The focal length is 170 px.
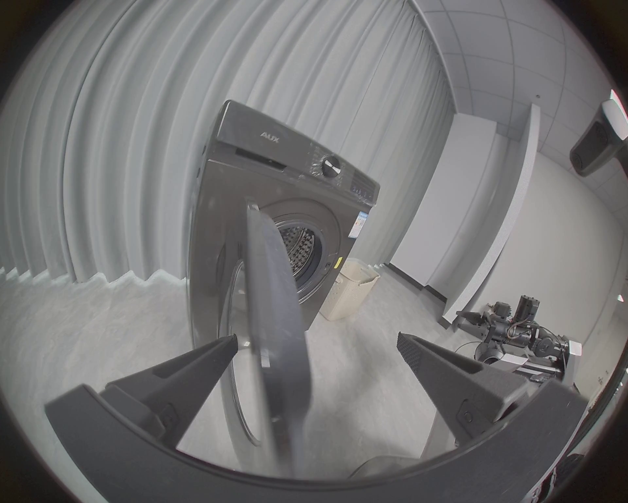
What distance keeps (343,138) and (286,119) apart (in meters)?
0.438

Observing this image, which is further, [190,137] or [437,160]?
[437,160]

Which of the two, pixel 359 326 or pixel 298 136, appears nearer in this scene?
pixel 298 136

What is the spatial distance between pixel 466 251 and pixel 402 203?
1.344 m

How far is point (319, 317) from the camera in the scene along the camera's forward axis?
1073 mm

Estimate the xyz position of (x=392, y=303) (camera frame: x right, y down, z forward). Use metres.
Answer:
(0.816, 0.540, 1.620)

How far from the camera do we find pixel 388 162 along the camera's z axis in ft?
4.536

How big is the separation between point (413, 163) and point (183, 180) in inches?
83.82

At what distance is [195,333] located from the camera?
459 millimetres

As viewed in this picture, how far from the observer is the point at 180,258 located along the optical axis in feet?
2.528

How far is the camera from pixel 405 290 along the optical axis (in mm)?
2074

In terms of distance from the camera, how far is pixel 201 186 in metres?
0.293

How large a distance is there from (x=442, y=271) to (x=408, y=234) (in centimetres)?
81.6

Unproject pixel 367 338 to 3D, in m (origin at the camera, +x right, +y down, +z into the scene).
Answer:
(0.367, 0.588, 1.034)

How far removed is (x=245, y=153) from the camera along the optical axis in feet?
1.005

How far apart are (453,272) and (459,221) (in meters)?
0.791

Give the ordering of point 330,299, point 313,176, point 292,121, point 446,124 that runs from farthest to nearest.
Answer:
point 446,124, point 330,299, point 292,121, point 313,176

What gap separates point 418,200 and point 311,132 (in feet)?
6.842

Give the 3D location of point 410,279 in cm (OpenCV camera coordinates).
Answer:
(157.2, 45.4, 248.2)

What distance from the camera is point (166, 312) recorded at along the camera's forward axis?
625mm

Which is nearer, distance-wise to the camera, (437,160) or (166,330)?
(166,330)

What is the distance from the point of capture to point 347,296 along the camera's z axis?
98.5 centimetres

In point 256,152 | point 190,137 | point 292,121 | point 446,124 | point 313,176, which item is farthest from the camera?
point 446,124
